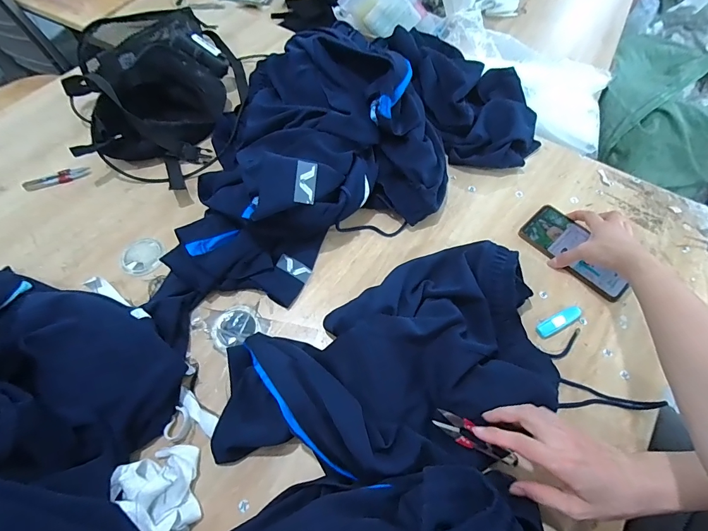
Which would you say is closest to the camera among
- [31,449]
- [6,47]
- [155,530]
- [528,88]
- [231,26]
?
[31,449]

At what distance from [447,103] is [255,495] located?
664 millimetres

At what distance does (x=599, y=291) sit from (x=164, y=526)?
2.021 ft

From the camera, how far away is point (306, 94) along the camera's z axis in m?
0.569

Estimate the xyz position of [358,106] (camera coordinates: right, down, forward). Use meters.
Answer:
(0.006, -0.236, 0.545)

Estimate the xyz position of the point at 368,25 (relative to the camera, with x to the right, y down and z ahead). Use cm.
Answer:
(2.9, -48.6, 74.3)

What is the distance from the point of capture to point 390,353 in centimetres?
42.1

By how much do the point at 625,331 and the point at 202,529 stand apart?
57.9cm

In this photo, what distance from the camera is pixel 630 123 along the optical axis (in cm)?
130.3

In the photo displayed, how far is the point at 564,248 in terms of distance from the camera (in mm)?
556

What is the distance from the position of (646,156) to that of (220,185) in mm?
1530

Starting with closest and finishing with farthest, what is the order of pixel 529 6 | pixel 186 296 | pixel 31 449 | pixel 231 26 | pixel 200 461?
pixel 31 449 → pixel 200 461 → pixel 186 296 → pixel 231 26 → pixel 529 6

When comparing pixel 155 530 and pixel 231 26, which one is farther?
pixel 231 26

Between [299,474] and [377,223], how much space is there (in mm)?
366

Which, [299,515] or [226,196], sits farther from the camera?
[226,196]

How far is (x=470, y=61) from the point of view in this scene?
72.3 centimetres

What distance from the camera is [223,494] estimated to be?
412 millimetres

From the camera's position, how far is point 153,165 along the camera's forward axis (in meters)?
0.642

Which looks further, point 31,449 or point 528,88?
point 528,88

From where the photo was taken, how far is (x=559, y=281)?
54.2 centimetres

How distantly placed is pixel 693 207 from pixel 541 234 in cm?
27.5

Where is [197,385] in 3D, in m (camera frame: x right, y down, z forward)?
(-0.200, 0.154, 0.469)

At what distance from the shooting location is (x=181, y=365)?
45.6 centimetres
